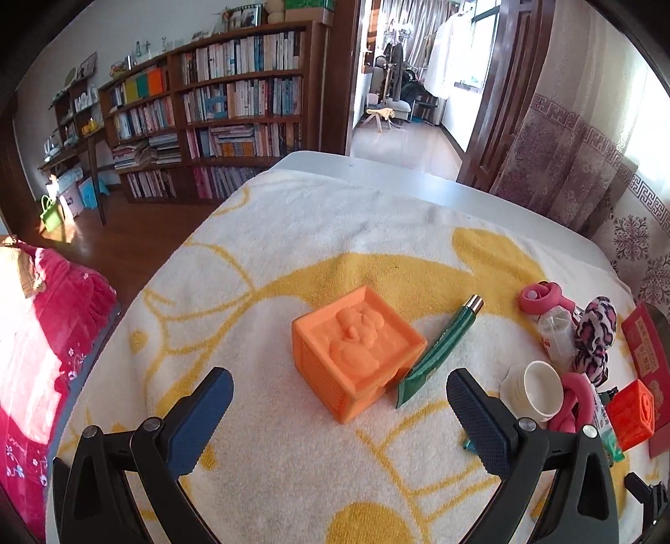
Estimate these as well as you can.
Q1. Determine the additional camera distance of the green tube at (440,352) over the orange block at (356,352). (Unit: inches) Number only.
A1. 1.6

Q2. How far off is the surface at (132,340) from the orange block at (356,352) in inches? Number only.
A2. 7.2

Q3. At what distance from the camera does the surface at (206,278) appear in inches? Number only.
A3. 8.4

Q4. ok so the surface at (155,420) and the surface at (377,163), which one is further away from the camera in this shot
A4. surface at (377,163)

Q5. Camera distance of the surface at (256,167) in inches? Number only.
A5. 48.9

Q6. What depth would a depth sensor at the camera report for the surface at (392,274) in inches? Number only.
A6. 9.4

